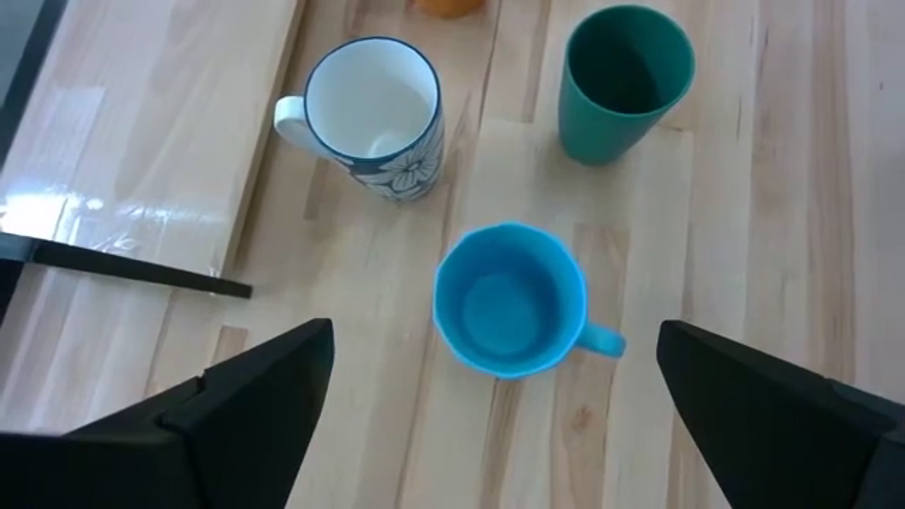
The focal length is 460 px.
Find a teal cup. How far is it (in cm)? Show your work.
Location: (629, 54)
Edges: (570, 37), (655, 122)
Size in the image = √((655 − 570)² + (122 − 37)²) = 120 px
Real size ≈ 7.7 cm
Depth = focal length × real size / size in the image = 460 × 7.7 / 120 = 29.5 cm
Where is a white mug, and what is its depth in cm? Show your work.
Location: (365, 118)
Edges: (313, 71), (442, 147)
Size in the image = √((442 − 313)² + (147 − 71)²) = 150 px
Real size ≈ 9.3 cm
Depth = focal length × real size / size in the image = 460 × 9.3 / 150 = 28.5 cm
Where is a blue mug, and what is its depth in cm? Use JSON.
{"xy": [511, 290], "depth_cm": 34.9}
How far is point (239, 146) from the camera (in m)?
0.344
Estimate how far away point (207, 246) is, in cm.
33.0
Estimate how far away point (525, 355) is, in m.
0.314
